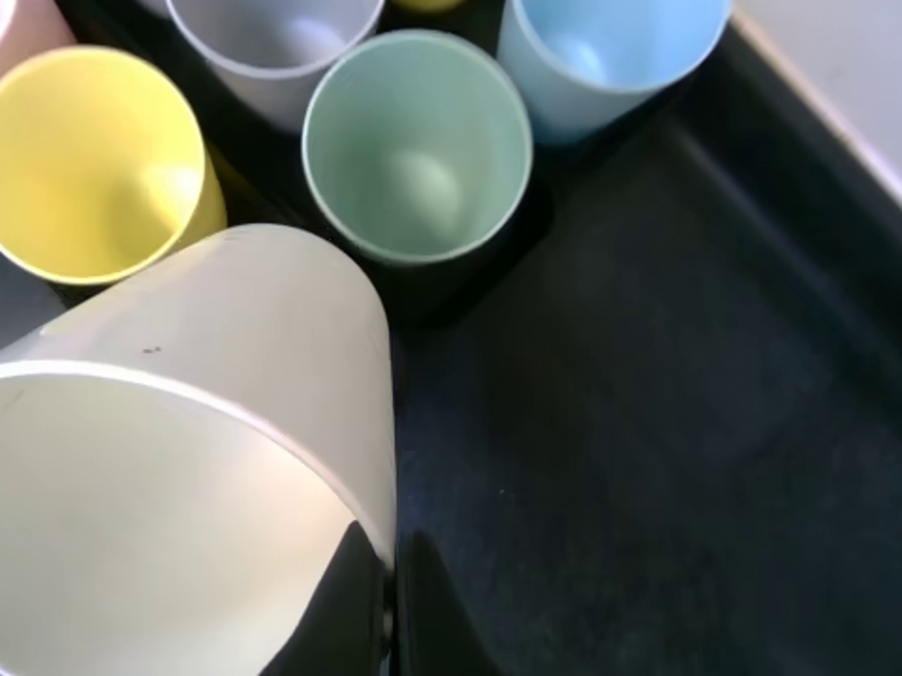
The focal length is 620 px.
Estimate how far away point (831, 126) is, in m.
0.243
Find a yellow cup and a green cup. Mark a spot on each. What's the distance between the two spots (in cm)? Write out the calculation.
Yellow cup: pixel (79, 160), depth ≈ 23.1 cm
Green cup: pixel (418, 168), depth ≈ 25.8 cm
Gap across the image ≈ 12.9 cm
Depth gap = 25.8 - 23.1 = 2.7 cm
Total distance = √(gap across the image² + depth gap²) = √(12.9² + 2.7²) = 13.2 cm
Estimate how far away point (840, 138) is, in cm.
24.4
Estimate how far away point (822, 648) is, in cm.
28.6
